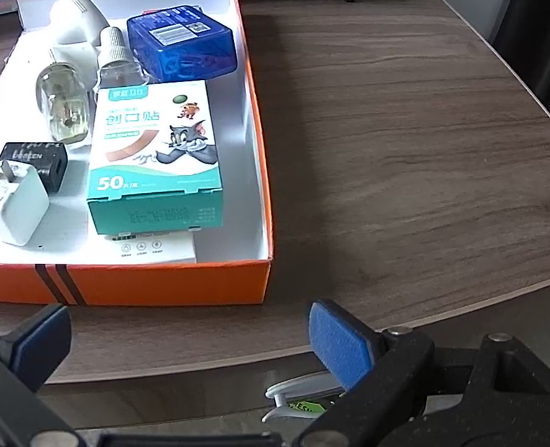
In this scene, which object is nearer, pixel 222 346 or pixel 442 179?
pixel 222 346

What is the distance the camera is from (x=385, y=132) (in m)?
0.359

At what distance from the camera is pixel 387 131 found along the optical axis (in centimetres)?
35.9

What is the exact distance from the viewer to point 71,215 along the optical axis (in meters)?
0.278

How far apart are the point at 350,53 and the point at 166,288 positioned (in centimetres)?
30.2

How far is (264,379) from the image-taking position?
0.253 meters

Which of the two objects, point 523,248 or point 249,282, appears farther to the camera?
point 523,248

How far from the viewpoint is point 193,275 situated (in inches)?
8.79

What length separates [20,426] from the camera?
54 millimetres

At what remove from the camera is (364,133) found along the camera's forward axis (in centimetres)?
35.6

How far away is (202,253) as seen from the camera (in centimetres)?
25.1

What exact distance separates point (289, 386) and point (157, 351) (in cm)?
8.1

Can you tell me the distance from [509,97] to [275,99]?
0.243 meters

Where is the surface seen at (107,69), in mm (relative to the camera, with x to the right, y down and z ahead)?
(-121, -114, 312)

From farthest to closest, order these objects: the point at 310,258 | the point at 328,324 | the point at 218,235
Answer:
the point at 310,258 > the point at 218,235 > the point at 328,324

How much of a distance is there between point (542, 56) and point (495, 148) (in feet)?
1.802

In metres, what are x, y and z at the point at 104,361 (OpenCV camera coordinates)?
(-0.088, 0.075, 0.226)

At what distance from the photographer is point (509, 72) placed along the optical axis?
1.446 ft

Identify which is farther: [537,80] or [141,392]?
[537,80]

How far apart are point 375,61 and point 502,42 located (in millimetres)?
565

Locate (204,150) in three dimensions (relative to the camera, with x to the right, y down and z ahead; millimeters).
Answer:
(-37, -39, 244)

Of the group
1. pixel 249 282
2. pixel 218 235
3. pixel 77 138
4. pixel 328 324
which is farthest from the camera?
pixel 77 138

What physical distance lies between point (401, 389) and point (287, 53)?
0.386 meters
